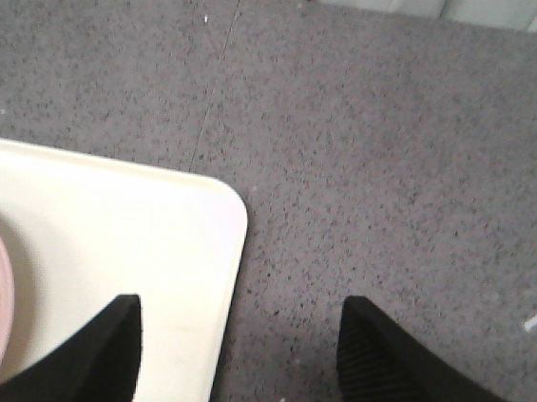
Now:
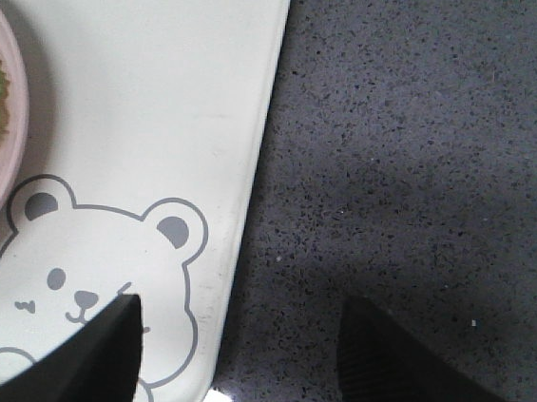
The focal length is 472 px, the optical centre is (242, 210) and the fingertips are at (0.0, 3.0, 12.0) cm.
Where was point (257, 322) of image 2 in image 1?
out of view
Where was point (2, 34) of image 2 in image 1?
out of view
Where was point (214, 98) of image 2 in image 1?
[178, 312]
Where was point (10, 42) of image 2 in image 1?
[4, 259]
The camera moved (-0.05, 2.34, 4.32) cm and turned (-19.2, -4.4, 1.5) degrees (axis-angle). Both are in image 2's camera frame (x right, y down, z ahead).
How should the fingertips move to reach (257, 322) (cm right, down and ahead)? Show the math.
In image 1: out of view, so can't triangulate
Estimated depth ≈ 22.1 cm
Right of the camera = (x - centre x) × depth / focal length = (257 - 242) × 22.1 / 472 = 0.7 cm
Down from the camera = (y - centre y) × depth / focal length = (322 - 210) × 22.1 / 472 = 5.2 cm
Offset = (right, down, depth) - fingertips = (0.7, 5.2, 22.1) - (0.0, 3.0, 12.0) = (0.7, 2.2, 10.1) cm
If I closed now, would that point be between the fingertips? no
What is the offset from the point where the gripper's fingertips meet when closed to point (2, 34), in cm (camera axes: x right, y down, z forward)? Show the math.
In image 1: out of view, so can't triangulate
Estimated depth ≈ 24.3 cm
Right of the camera ≈ -12.2 cm
Down from the camera ≈ -8.9 cm
Offset = (right, down, depth) - fingertips = (-12.2, -8.9, 24.3) - (0.0, 3.0, 12.0) = (-12.2, -11.9, 12.3) cm
If I closed now, would that point be between the fingertips? no
